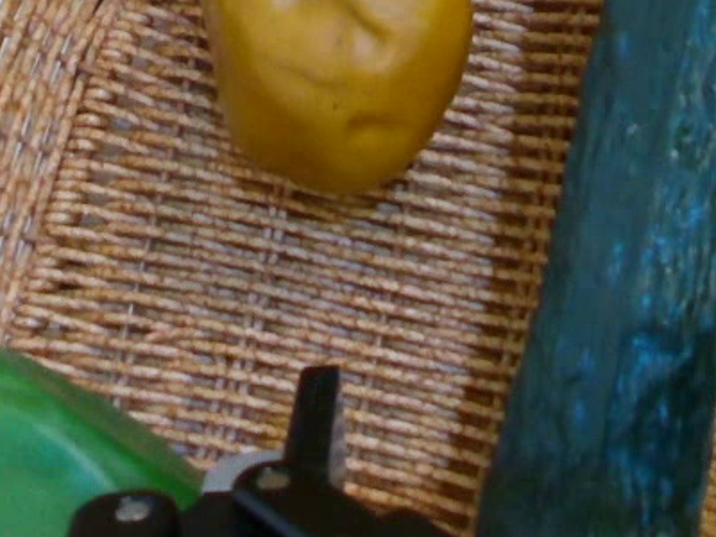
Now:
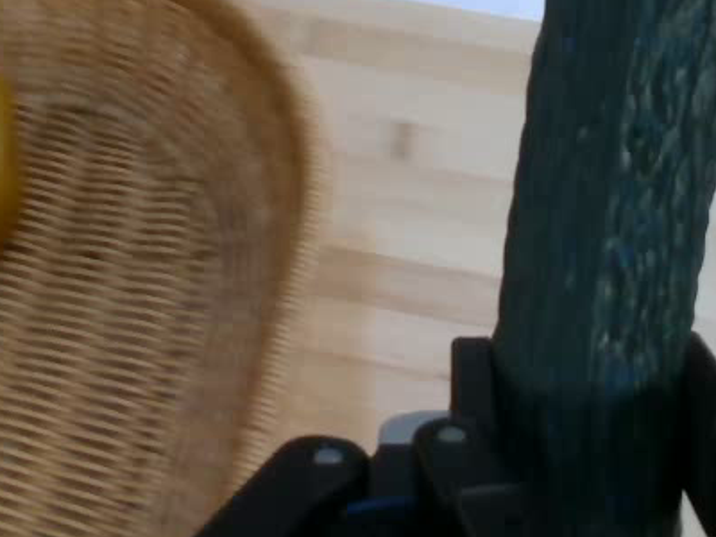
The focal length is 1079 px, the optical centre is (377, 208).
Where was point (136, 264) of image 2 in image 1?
hidden
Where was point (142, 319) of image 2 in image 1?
hidden
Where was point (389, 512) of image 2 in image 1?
moved
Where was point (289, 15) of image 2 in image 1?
out of view
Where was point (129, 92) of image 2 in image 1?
out of view
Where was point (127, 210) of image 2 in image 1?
hidden
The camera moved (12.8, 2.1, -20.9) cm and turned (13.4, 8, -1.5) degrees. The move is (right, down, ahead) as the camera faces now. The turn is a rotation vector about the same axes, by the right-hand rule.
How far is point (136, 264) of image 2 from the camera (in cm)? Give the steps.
Match in image 1: hidden, so can't triangulate
Depth ≈ 45.0 cm
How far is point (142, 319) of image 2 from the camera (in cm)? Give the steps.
Match in image 1: hidden, so can't triangulate
Depth ≈ 43.9 cm
